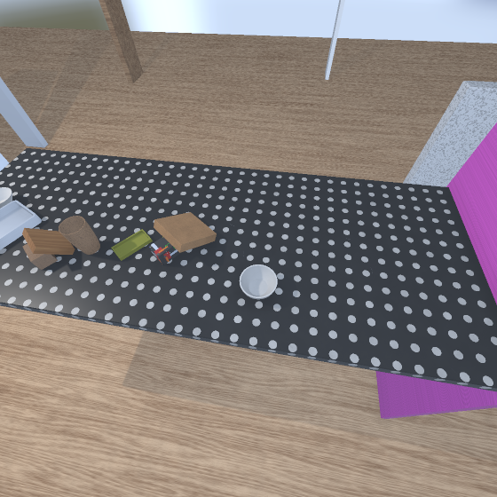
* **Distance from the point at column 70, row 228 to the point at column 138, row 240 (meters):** 0.17
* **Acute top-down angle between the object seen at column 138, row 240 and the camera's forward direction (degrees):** 49
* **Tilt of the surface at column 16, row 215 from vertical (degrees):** 89
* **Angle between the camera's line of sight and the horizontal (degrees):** 54
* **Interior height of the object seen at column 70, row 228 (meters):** 0.09
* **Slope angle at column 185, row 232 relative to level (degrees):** 26
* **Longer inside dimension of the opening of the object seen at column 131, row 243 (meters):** 0.09
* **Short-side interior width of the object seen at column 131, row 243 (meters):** 0.04
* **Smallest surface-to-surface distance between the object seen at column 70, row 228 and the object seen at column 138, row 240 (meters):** 0.04
